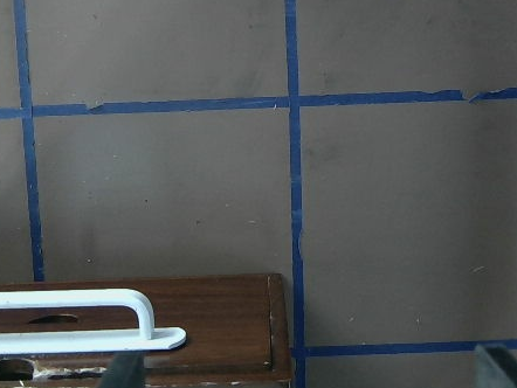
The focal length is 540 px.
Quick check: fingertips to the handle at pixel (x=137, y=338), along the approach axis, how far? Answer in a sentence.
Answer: The axial distance from the jaws to the handle at pixel (x=137, y=338) is 18.4 cm.
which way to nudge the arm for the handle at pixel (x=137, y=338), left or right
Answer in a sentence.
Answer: The handle at pixel (x=137, y=338) is positioned to the gripper's left.
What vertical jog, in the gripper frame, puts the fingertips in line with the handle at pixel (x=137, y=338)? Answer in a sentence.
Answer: The up/down offset of the handle at pixel (x=137, y=338) from the tool axis, in the tool frame, is 7.5 cm down.
